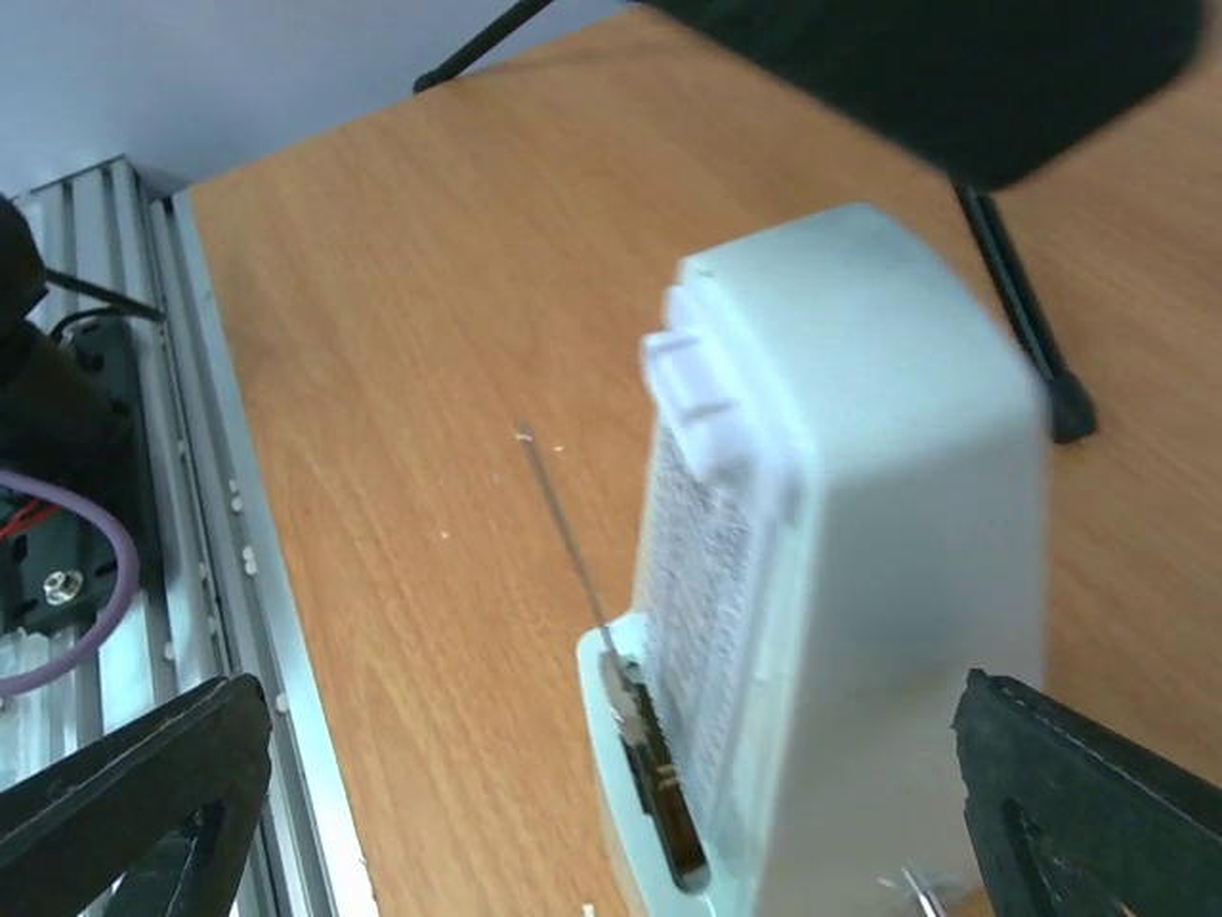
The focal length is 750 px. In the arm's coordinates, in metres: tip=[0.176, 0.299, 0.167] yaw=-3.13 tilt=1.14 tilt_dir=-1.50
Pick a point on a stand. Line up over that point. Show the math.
Stand: at (1072, 421)
Where the gripper would land: (667, 867)
Offset right in the image ≈ 0.155 m
Offset up in the image ≈ 0.153 m
Image right, in the arm's axes = (cos(yaw), sin(yaw)) = (cos(-3.13), sin(-3.13)) = (-1.000, -0.012)
Image up, in the arm's axes = (-sin(yaw), cos(yaw)) = (0.012, -1.000)
Move = offset right × image right + offset up × image up = 0.155 × (-1.000, -0.012) + 0.153 × (0.012, -1.000) = (-0.153, -0.155) m
Goal = tip + move = (0.176, 0.299) + (-0.153, -0.155) = (0.023, 0.144) m
Length of the move = √((-0.153)² + (-0.155)²) = 0.218 m
Lined up to begin with (within 0.02 m)? 0.218 ≥ 0.02, so no
